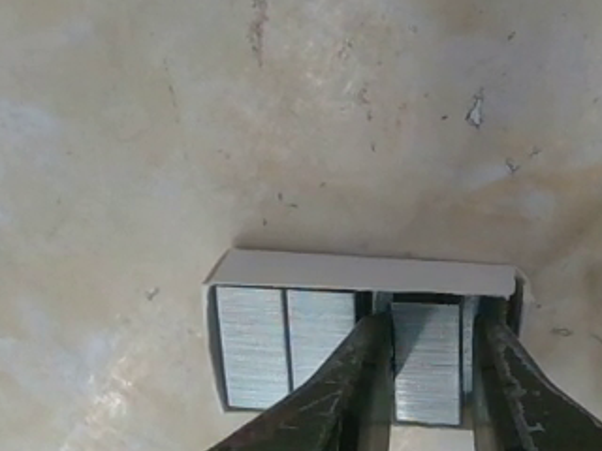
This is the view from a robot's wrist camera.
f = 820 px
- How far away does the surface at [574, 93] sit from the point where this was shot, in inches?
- 5.1 inches.
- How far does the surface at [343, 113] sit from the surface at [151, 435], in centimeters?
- 8.9 centimeters.
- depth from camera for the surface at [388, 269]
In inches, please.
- 5.9 inches.
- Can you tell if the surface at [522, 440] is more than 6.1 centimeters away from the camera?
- Yes.
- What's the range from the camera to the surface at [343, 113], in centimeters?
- 14.2 centimeters.
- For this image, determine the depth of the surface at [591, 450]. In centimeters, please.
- 8.1 centimeters.
